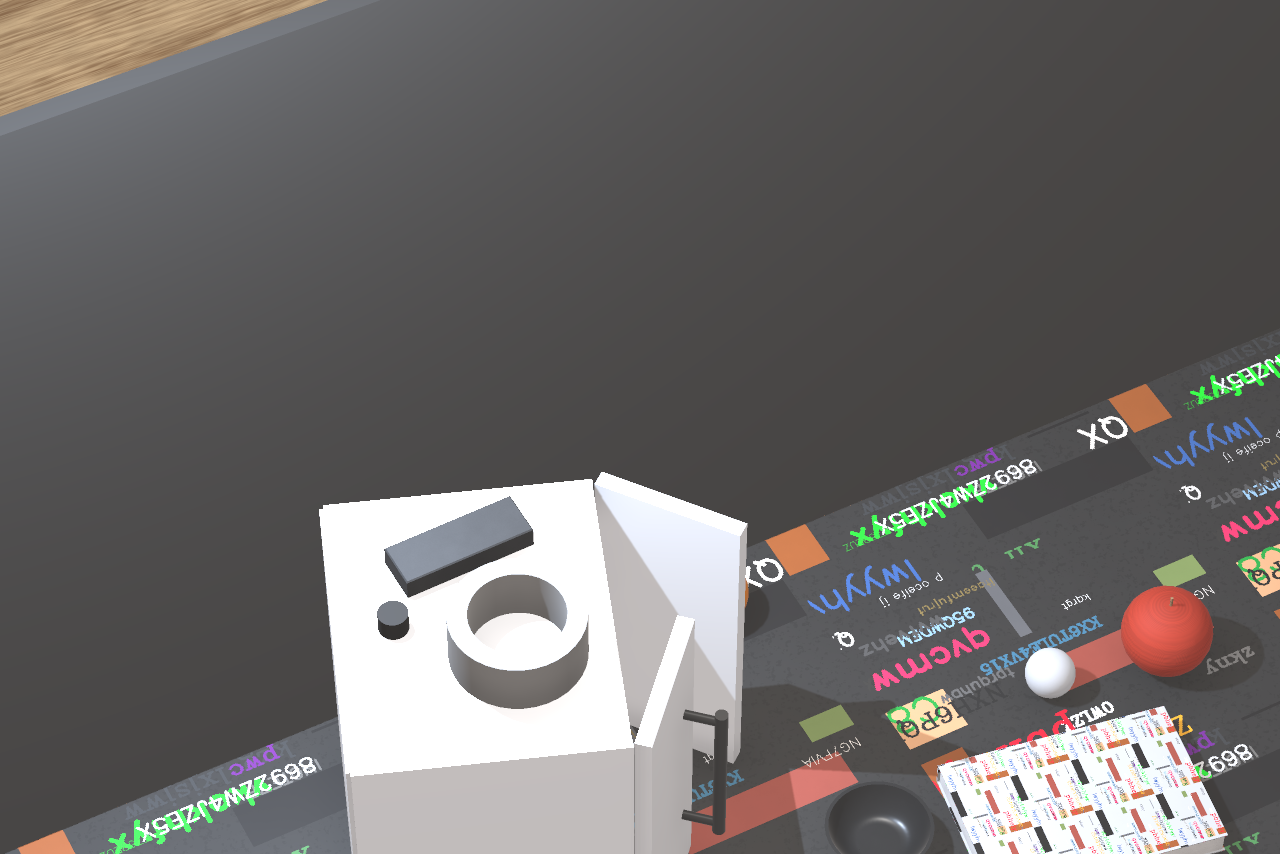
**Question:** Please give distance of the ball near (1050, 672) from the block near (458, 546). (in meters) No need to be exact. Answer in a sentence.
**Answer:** The distance separating the ball near (1050, 672) and the block near (458, 546) is roughly 0.6 m.

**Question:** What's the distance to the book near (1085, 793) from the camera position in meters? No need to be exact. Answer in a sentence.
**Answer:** The distance from the camera to the book near (1085, 793) is 3.5 m.

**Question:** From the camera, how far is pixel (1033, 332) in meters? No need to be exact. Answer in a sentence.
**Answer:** Seen from the camera, pixel (1033, 332) lies at a depth of 4.3 m.

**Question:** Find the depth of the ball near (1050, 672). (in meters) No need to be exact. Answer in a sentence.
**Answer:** From the viewpoint of this photo, the ball near (1050, 672) is 3.6 m away.

